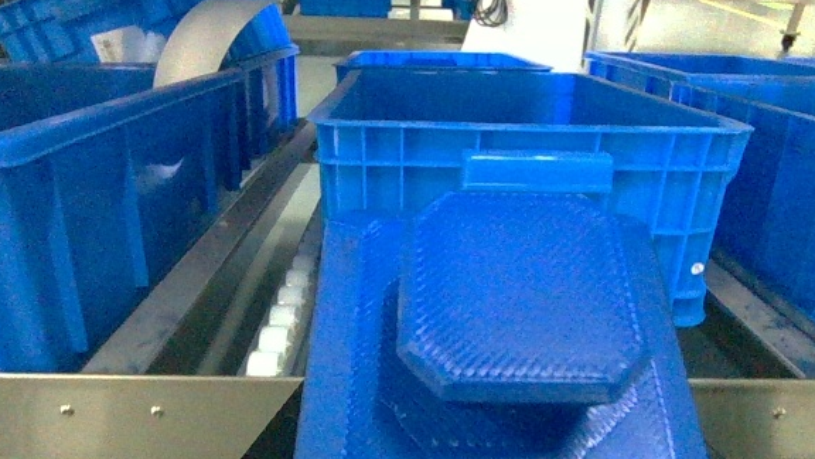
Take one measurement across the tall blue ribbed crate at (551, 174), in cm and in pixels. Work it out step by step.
Physical size: about 32.5 cm
Endpoints: (320, 104), (715, 225)
Size in the image = sqrt((715 - 320)^2 + (225 - 104)^2) = 413 px
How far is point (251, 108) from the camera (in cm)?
87.1
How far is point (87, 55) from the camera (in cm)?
78.3
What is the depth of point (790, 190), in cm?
51.1
